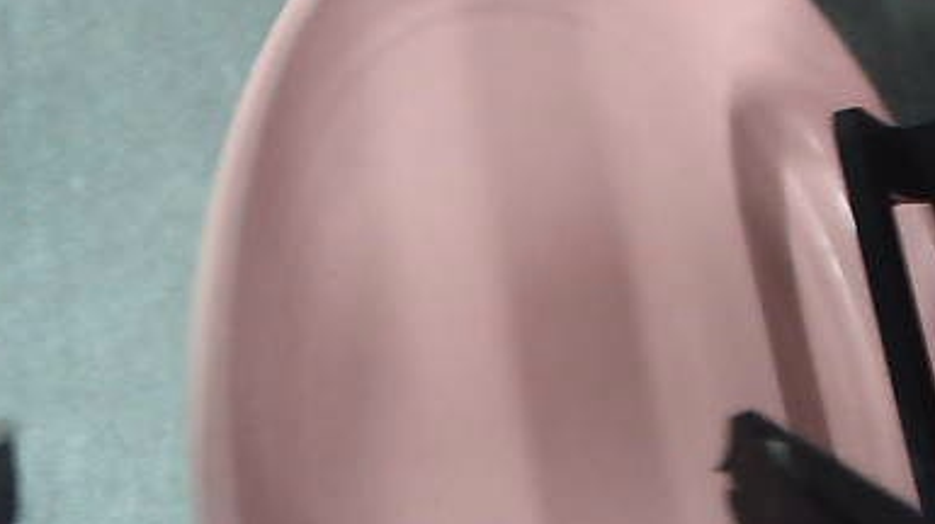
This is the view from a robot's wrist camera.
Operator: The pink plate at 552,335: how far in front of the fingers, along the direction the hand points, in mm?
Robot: Something like 71 mm.
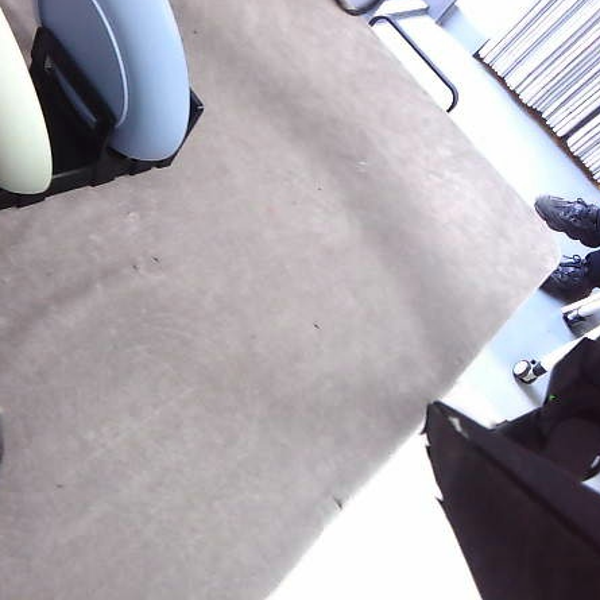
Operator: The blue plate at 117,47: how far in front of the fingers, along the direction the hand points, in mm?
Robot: Something like 339 mm.
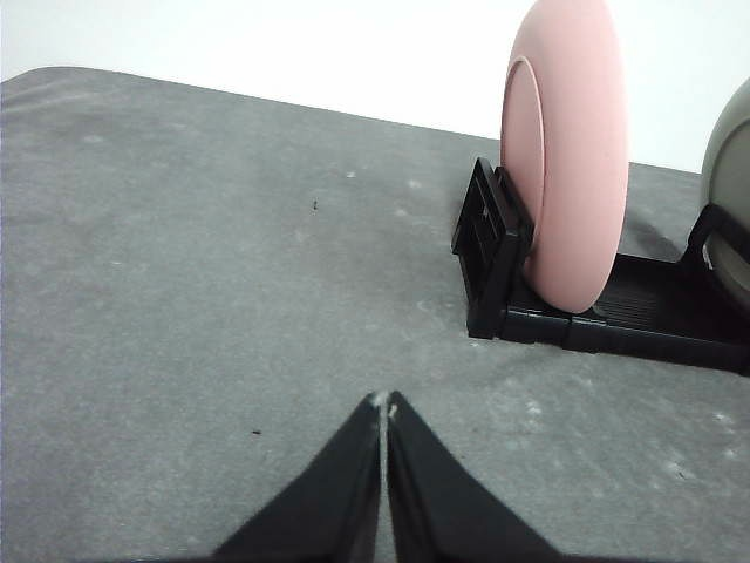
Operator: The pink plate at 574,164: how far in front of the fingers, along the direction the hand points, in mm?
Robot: Something like 161 mm.
